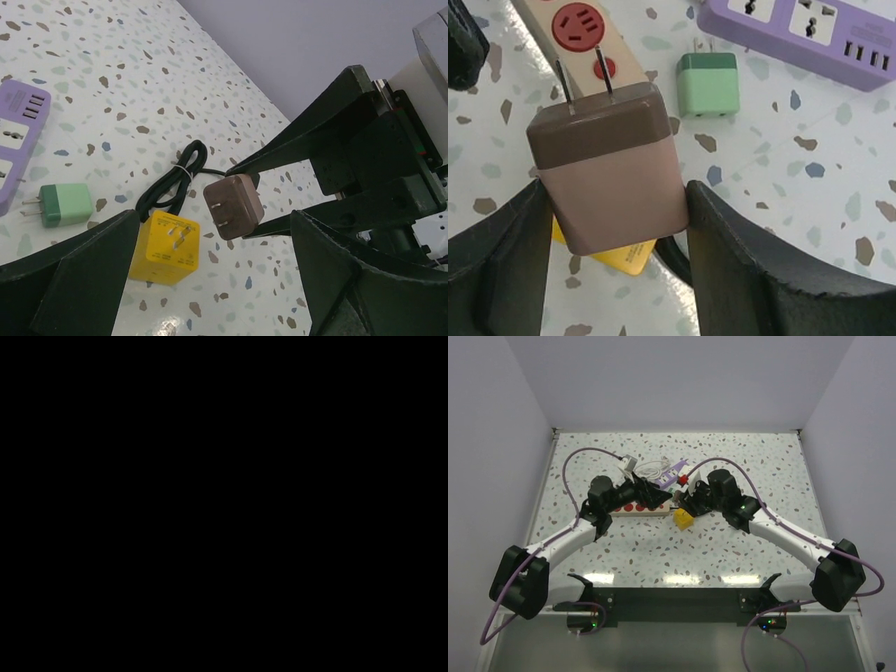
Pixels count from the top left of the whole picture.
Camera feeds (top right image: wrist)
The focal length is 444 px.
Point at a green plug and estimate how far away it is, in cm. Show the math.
Location: (707, 83)
Opposite edges: (707, 53), (707, 116)
Size in the image = 116 - 53 = 63 px
True size: about 4.6 cm
Distance from the camera = focal length * true size / size in the image = 444 * 4.6 / 63 = 32.4 cm
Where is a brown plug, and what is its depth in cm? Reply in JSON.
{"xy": [606, 162], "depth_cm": 12.5}
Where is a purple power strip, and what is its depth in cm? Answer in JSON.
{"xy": [806, 24], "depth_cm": 33.0}
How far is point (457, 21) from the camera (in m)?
0.080
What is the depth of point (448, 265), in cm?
7.7
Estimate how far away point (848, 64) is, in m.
0.329
